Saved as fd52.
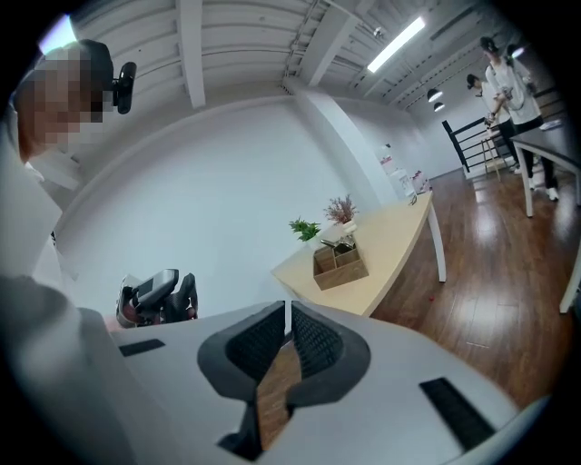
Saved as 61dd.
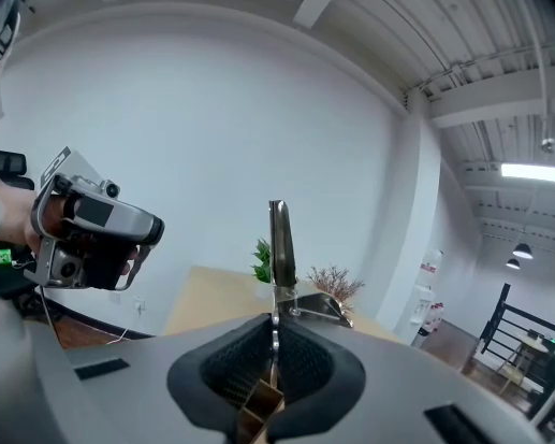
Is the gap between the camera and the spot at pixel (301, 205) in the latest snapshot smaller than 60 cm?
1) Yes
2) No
2
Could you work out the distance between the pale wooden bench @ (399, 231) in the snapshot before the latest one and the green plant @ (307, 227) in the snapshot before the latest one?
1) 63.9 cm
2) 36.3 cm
1
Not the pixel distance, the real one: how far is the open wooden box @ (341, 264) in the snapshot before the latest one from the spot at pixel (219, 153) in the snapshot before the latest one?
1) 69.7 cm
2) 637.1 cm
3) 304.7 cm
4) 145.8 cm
4
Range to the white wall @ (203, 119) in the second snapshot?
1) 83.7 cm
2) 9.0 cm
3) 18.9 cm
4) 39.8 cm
1
